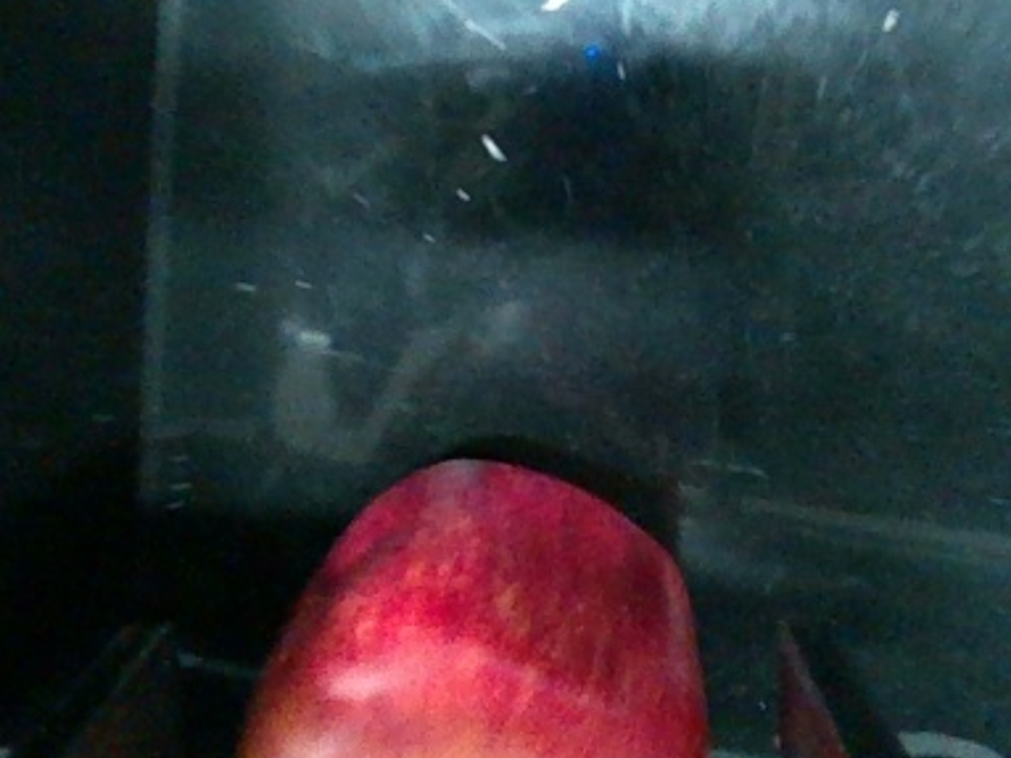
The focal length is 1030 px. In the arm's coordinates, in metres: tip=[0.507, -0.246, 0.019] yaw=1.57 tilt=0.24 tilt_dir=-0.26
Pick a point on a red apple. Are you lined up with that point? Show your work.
Red apple: pixel (476, 685)
Spot straight below the gripper: (485, 644)
Error right in the picture ≈ 0.003 m
Error up in the picture ≈ 0.014 m, after correcting for the viewing angle (in raw pixels, the point is below the landing spot)
Picture right, in the arm's axes = (cos(yaw), sin(yaw)) = (cos(1.57), sin(1.57)) = (0.001, 1.000)
Picture up, in the arm's axes = (-sin(yaw), cos(yaw)) = (-1.000, 0.001)
Move = error right * picture right + error up * picture up = 0.003 * (0.001, 1.000) + 0.014 * (-1.000, 0.001) = (-0.014, 0.003) m
New position = tip + move = (0.507, -0.246) + (-0.014, 0.003) = (0.493, -0.243) m
Length of the move = sqrt((-0.014)^2 + 0.003^2) = 0.014 m
Lined up (within 0.02 m)? 0.014 < 0.02, so yes
